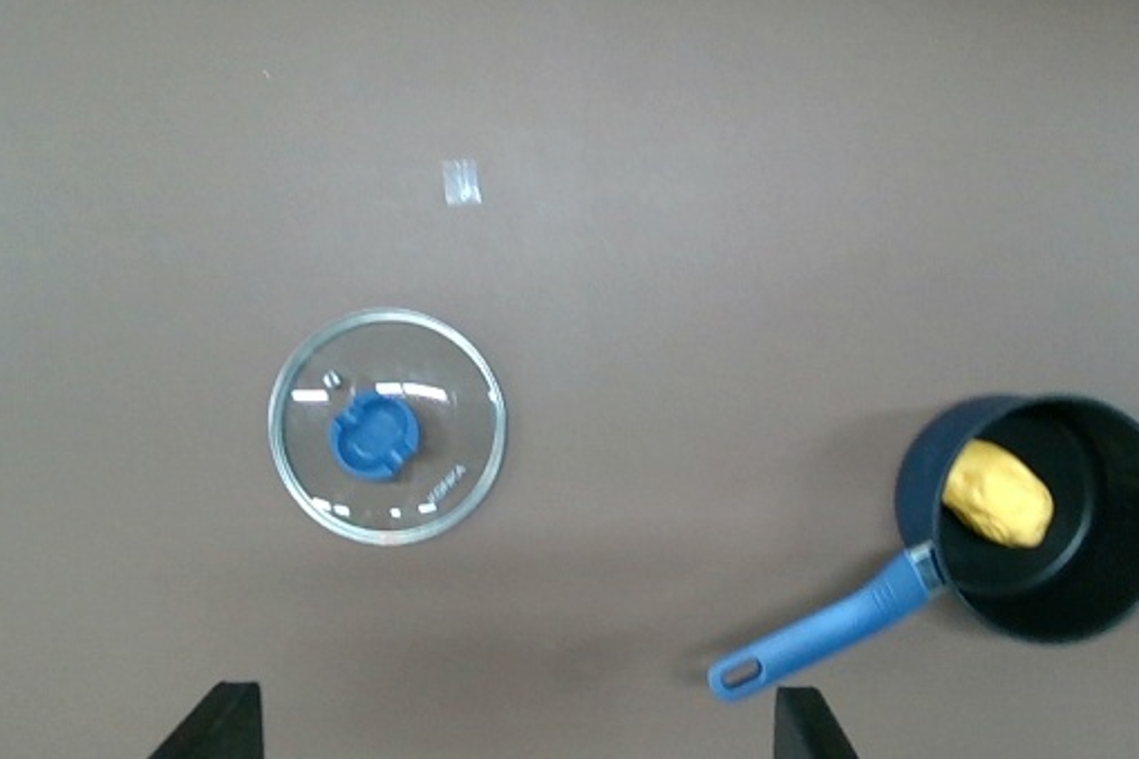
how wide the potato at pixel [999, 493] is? Close to 0.082 m.
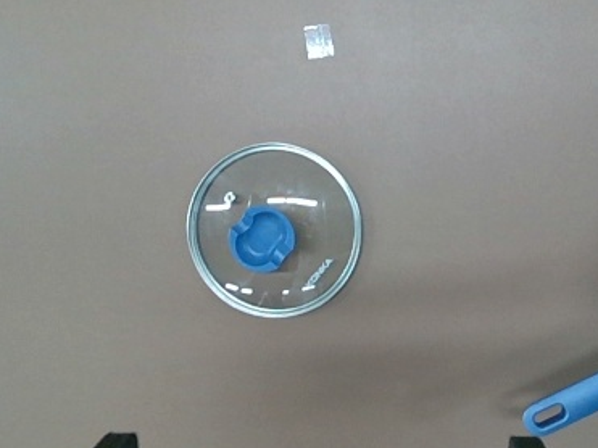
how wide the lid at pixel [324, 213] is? Close to 0.173 m.
